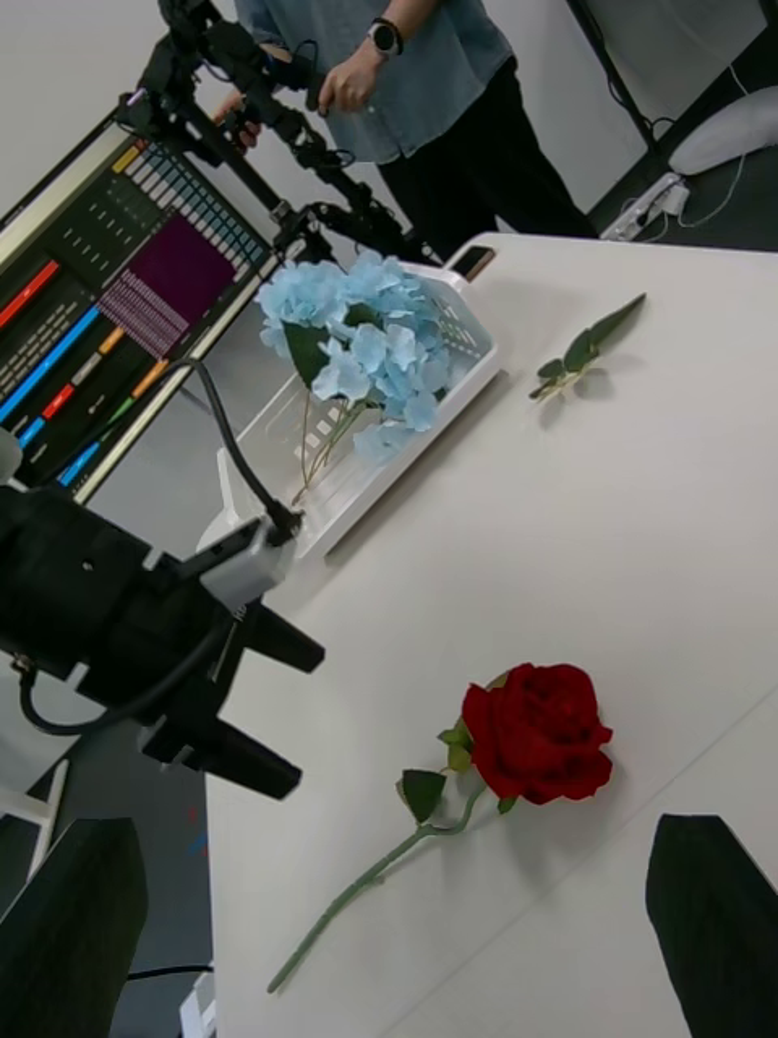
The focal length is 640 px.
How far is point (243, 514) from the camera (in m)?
0.734
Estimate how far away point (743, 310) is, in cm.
50.5
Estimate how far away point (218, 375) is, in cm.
235.5
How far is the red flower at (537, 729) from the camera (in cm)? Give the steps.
Physical size ≈ 7.3 cm
Opposite edges: (522, 665), (555, 798)
Size in pixels = √((555 - 522)² + (798 - 665)²) = 137 px
Distance from the camera = focal length · physical size / size in pixels = 640 · 7.3 / 137 = 34.1 cm
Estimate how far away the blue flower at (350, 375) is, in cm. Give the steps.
Physical size ≈ 5.0 cm
Opposite edges: (325, 368), (370, 382)
Size in pixels = √((370 - 325)² + (382 - 368)²) = 47 px
Distance from the camera = focal length · physical size / size in pixels = 640 · 5.0 / 47 = 68.1 cm
